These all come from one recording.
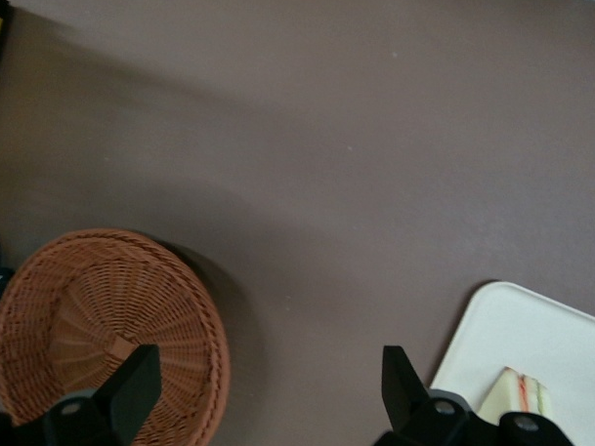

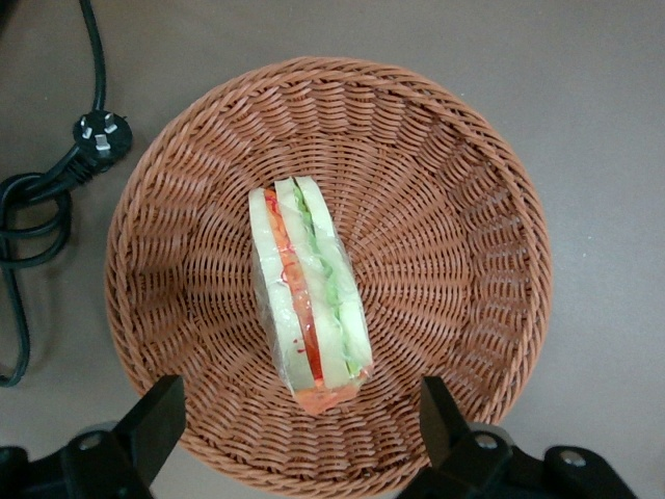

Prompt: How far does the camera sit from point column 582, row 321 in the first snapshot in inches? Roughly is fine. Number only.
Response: 15

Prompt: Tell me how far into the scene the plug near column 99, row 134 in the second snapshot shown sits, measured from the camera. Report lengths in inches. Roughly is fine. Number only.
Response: 11

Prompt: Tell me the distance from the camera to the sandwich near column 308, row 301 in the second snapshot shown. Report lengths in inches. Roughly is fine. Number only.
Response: 9

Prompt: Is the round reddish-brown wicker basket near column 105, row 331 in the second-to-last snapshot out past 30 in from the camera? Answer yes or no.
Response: No

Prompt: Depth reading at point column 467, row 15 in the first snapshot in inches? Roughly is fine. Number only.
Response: 16

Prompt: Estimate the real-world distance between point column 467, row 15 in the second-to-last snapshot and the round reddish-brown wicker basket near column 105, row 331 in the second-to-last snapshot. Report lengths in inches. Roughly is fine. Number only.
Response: 22

